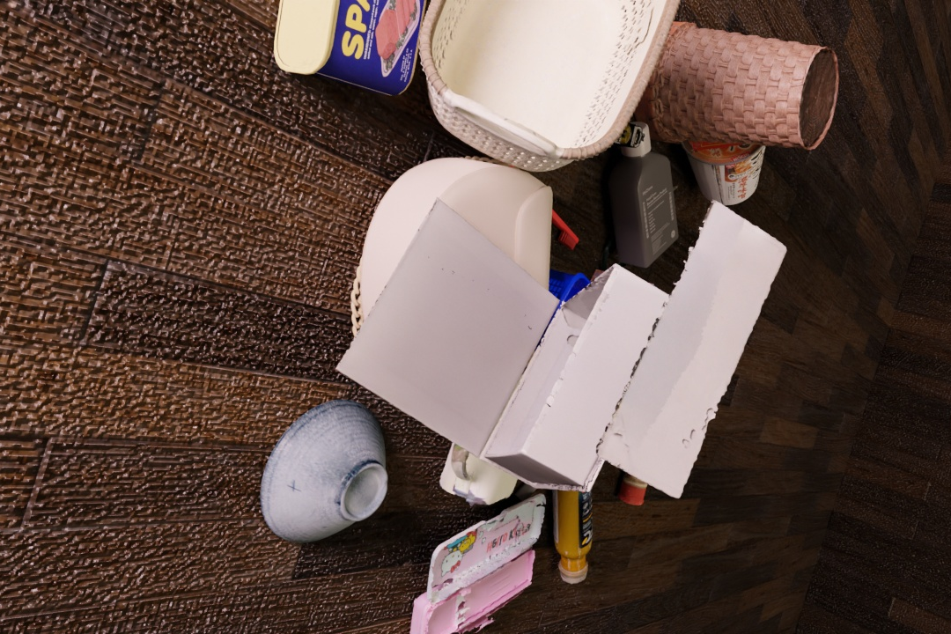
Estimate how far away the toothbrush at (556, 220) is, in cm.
88.7
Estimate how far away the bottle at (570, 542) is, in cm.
111.0
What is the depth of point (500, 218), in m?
0.71
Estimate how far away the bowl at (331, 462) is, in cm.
72.5
